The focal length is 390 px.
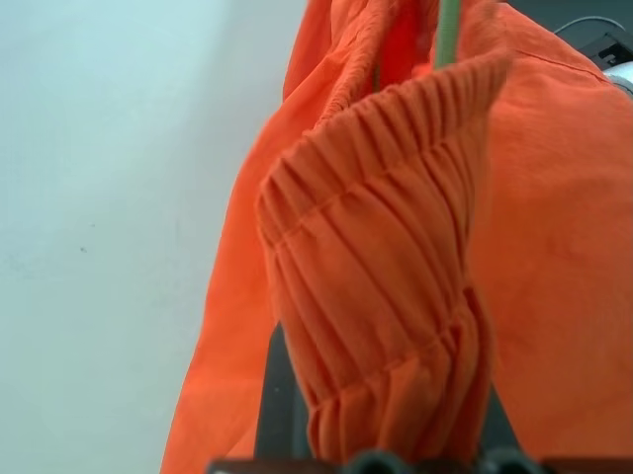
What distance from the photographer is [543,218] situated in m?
0.16

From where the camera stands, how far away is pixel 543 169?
168 mm

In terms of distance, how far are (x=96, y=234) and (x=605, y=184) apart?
302mm

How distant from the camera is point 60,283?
0.27 meters

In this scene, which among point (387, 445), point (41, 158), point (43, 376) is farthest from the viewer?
point (41, 158)

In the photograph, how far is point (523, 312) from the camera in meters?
0.15

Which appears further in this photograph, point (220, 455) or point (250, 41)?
point (250, 41)

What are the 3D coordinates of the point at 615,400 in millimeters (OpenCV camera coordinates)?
(105, 59, 135)

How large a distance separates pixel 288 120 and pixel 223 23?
22.5 cm

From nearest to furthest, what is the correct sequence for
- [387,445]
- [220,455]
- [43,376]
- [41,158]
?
[387,445] → [220,455] → [43,376] → [41,158]

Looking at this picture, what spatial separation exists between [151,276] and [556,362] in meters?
0.22

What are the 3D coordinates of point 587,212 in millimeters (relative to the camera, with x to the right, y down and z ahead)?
(112, -9, 159)

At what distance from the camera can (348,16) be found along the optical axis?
0.466 feet

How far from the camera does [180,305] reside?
0.24m

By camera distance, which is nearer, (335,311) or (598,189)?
(335,311)

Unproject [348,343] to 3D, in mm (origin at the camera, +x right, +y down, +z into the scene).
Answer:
(6, 21, 74)

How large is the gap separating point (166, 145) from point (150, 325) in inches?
5.24

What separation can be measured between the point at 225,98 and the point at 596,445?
288 mm

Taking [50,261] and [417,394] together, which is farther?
[50,261]

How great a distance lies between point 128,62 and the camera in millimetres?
339

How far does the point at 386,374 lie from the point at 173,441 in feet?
0.36

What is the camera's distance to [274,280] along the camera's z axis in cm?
8.1

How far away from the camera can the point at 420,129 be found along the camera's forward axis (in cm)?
8.2
